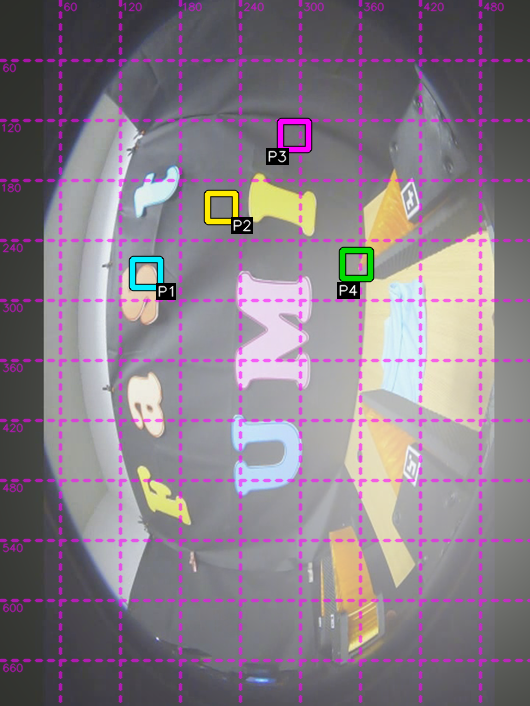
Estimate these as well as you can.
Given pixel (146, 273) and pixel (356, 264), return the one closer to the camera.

pixel (146, 273)

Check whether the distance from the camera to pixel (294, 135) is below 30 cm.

no

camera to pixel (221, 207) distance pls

63 cm

